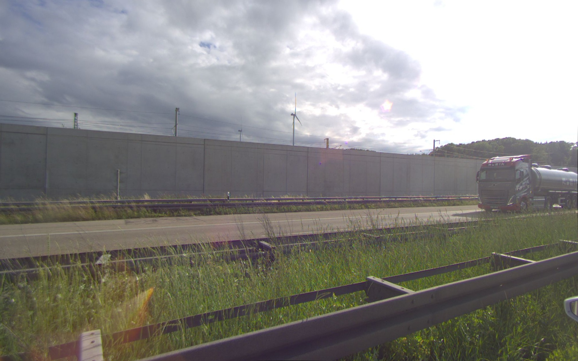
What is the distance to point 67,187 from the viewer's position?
19555mm

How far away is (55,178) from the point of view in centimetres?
1922

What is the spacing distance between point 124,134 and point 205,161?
6010 mm

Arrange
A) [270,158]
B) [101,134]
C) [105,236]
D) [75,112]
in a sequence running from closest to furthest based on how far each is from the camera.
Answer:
[105,236], [101,134], [270,158], [75,112]

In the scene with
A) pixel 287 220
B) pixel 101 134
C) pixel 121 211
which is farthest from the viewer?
pixel 101 134

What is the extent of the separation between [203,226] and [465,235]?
28.3 ft

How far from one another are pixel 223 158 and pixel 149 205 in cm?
910

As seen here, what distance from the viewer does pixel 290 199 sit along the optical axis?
21110 mm

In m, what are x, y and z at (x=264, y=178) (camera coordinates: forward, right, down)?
(26.77, -2.44, -0.39)

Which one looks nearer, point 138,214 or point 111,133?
point 138,214

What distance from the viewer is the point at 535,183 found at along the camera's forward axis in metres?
21.7

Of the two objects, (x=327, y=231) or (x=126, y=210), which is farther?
(x=126, y=210)

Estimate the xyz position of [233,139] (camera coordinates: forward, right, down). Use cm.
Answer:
(2524, -492, -355)

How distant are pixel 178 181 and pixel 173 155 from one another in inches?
79.6

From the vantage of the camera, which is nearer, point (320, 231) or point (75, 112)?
point (320, 231)

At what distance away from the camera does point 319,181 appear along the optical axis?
1176 inches

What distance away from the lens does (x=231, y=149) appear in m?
25.2

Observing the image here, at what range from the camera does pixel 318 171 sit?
2972cm

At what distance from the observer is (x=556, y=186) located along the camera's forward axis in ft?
80.4

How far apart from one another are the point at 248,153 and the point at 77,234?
17348mm

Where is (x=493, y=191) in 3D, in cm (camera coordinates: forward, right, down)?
(2187, 1490, 61)

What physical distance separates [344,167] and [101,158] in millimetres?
21748

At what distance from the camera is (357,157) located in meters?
32.5
